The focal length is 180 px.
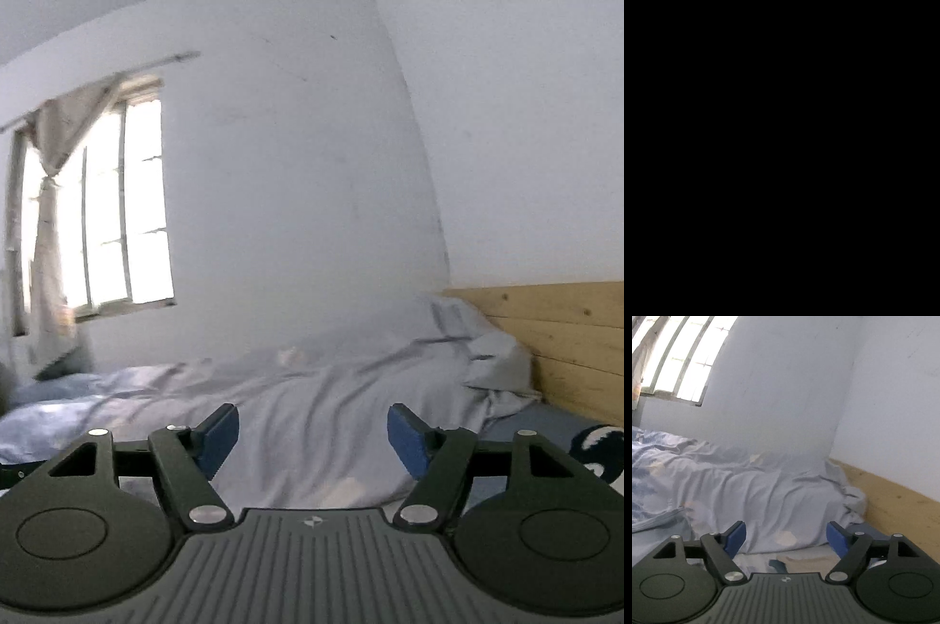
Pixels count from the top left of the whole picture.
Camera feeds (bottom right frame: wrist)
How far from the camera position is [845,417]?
4.738 feet

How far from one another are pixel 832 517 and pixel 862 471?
45.8 centimetres

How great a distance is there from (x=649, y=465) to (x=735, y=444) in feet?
2.14

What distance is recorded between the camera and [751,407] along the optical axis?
1.20 m

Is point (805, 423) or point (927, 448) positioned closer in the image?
point (927, 448)

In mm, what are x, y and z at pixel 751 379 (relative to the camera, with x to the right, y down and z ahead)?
(-248, -658, 1147)

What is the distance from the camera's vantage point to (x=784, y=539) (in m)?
0.72

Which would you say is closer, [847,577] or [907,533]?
[847,577]

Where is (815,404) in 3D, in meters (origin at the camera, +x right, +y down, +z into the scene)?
(0.238, -0.541, 1.386)

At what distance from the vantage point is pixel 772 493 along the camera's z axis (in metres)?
0.86

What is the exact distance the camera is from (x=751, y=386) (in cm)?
116.2

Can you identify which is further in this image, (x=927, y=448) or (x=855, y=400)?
(x=855, y=400)

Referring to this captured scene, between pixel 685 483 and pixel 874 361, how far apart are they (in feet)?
5.44

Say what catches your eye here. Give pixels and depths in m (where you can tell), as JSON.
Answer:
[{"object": "rumpled light blue duvet", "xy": [729, 491], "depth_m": 0.773}, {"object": "beige garment", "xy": [807, 562]}]

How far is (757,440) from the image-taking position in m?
1.27

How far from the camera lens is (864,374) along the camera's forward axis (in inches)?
50.85

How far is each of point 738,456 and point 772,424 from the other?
15.73 inches

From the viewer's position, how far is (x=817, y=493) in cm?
92.8
